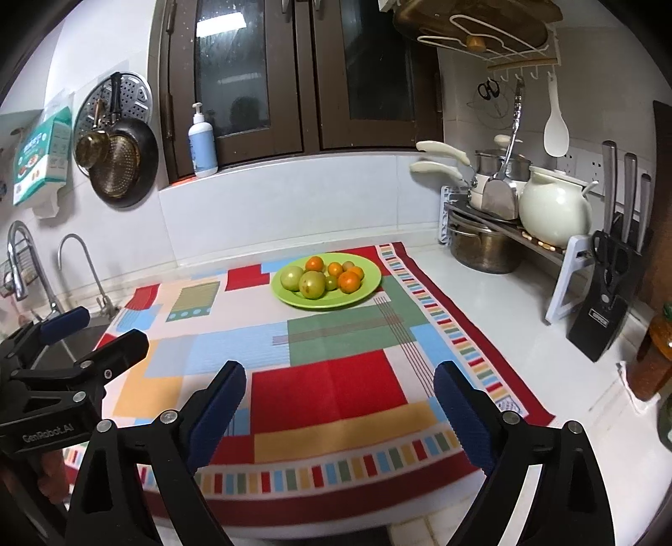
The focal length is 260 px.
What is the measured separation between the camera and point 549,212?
12.19 inches

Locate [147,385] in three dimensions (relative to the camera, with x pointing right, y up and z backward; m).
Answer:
(-0.300, -0.151, -0.301)

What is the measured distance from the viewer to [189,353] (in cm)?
36.9

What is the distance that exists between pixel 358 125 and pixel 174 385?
68.7 cm

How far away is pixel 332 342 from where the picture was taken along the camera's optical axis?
0.38m

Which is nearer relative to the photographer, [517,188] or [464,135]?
[517,188]

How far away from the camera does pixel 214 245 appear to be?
58.5cm

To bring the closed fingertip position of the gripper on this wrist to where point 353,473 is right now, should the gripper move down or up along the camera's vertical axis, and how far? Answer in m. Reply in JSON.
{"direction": "down", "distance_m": 0.147}

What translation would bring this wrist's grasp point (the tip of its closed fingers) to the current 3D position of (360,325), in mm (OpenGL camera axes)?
(32, -23, -282)

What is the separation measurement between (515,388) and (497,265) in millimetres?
336

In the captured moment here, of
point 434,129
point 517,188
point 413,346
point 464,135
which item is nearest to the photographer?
point 413,346

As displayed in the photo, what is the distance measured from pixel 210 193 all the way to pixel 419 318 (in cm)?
52.3

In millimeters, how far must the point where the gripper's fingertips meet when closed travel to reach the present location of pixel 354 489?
169

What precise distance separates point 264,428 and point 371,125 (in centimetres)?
68.7

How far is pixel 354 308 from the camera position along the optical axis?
1.484 feet

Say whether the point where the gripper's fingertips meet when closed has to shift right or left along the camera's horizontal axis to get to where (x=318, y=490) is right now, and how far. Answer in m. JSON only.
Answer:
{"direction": "left", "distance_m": 0.022}

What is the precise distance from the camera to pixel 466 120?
1.735 feet

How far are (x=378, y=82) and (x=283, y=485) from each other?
2.700 ft

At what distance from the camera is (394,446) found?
0.759 feet

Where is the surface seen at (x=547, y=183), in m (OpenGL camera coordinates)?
(0.346, 0.176, -0.302)

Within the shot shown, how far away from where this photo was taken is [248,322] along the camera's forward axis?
43.6 cm

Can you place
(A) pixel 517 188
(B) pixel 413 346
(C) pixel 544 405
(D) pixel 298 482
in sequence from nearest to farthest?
(D) pixel 298 482 < (C) pixel 544 405 < (B) pixel 413 346 < (A) pixel 517 188

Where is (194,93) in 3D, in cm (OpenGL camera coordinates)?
(-36.5, 49.0, -43.0)

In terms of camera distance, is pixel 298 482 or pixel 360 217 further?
pixel 360 217

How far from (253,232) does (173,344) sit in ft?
1.07

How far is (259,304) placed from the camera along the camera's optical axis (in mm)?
483
